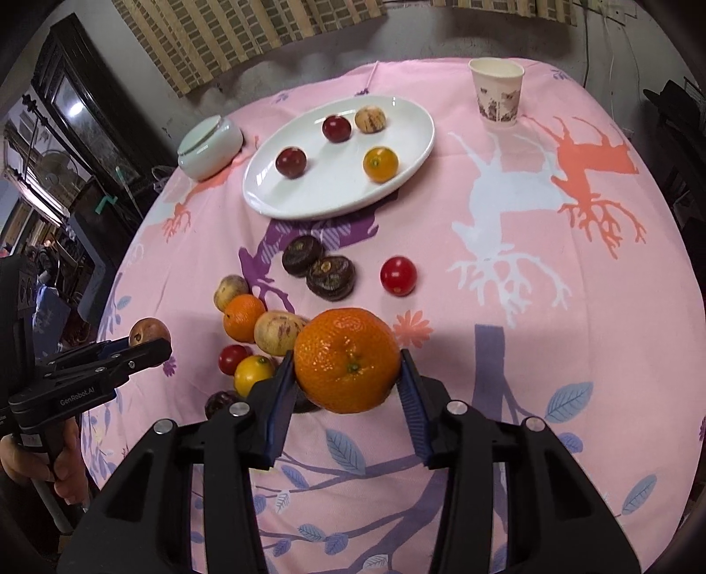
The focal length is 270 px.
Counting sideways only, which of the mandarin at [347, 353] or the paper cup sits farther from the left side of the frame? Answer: The paper cup.
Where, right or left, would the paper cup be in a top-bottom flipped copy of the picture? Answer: Right.
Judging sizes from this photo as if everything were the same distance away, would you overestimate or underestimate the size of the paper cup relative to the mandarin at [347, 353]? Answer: Underestimate.
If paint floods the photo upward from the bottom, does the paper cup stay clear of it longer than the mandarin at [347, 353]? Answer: Yes.
